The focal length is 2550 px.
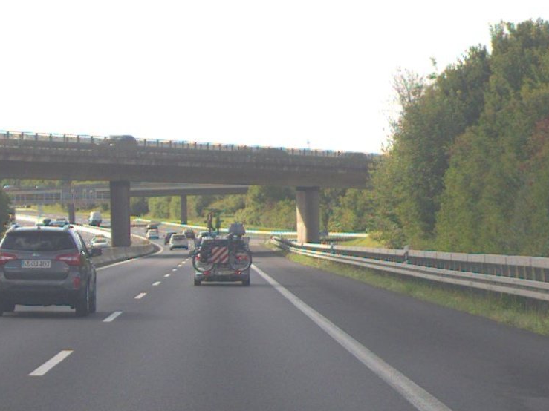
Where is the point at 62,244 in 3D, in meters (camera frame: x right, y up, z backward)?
(-3.86, -0.70, -46.18)

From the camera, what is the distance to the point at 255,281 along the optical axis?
78206mm

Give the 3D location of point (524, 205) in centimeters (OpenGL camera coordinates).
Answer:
(783, -1, -7975)

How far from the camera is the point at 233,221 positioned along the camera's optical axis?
80.0 meters

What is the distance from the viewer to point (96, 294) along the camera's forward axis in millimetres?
46358

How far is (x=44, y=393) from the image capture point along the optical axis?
24.3 metres

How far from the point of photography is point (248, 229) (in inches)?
3146

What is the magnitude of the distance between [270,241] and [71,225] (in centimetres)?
3251

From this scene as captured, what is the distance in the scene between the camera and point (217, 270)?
7899 cm

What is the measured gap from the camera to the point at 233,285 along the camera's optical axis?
3089 inches

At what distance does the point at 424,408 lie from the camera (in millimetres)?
22559

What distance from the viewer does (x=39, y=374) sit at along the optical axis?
2729 cm

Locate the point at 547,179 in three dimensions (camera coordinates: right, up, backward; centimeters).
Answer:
(852, 80, -7969)
